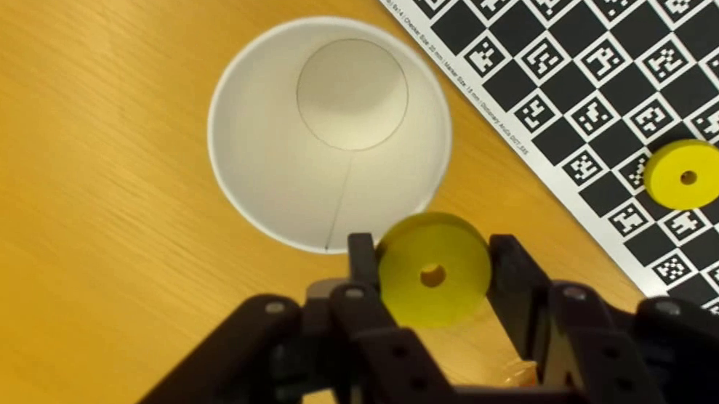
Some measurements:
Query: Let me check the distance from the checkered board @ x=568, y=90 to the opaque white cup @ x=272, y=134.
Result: 15.2 centimeters
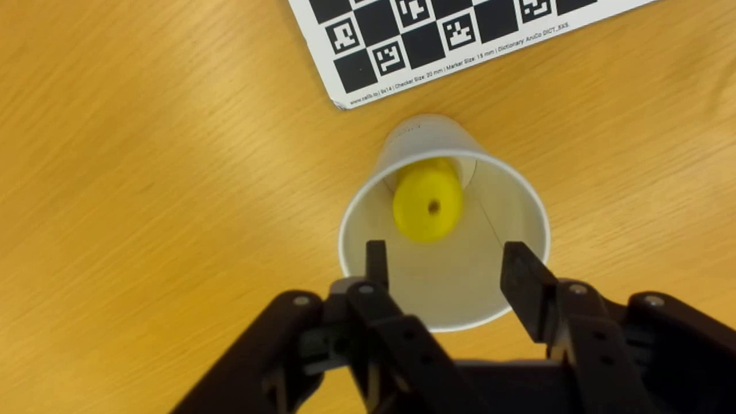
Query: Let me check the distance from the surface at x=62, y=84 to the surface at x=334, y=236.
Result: 19.9 centimeters
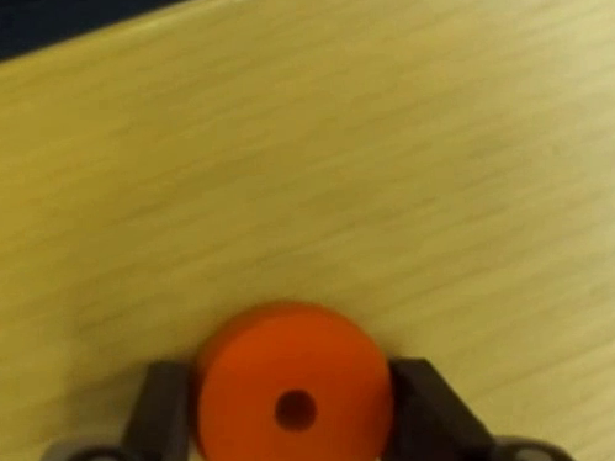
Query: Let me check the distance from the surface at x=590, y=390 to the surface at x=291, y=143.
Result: 7.7 centimeters
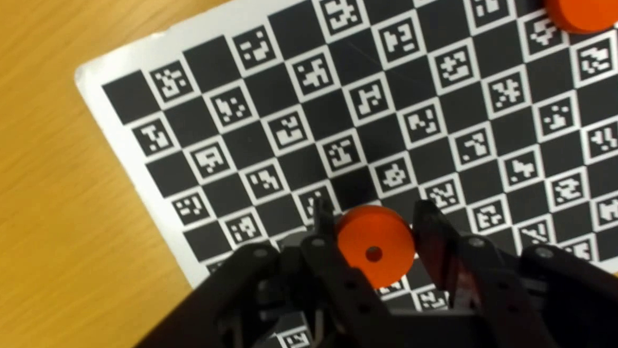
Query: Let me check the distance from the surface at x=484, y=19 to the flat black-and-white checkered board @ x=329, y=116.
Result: 7.8 centimeters
